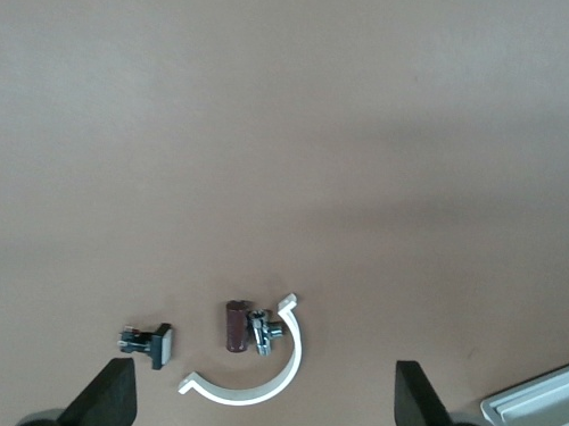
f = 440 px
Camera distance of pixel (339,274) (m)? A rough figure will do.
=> Looking through the camera, pixel (339,274) is about 0.57 meters away.
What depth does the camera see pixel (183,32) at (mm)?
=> Pixel (183,32) has a depth from the camera of 495 millimeters.
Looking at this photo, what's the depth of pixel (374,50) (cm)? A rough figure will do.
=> Relative to the camera, pixel (374,50) sits at a depth of 51 centimeters.
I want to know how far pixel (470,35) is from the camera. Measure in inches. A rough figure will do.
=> The z-distance from the camera to pixel (470,35) is 20 inches.
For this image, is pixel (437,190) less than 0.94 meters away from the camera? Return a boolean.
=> True
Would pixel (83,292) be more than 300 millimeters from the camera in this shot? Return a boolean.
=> True
